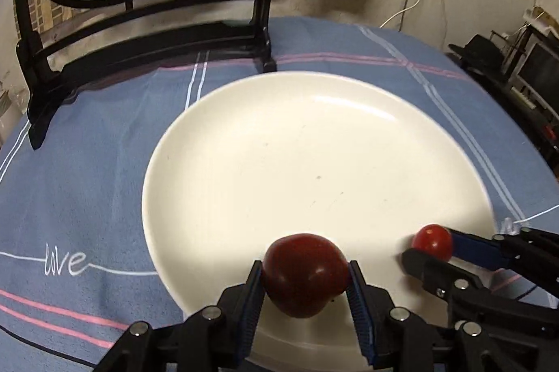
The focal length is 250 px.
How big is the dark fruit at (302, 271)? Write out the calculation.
Physical span ≈ 3.6 cm
Opposite edges: (271, 298), (334, 245)
Span in the image = √((334 − 271)² + (298 − 245)²) = 82 px
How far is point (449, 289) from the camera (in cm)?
9.5
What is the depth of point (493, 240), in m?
0.121
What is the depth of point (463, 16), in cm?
78.0
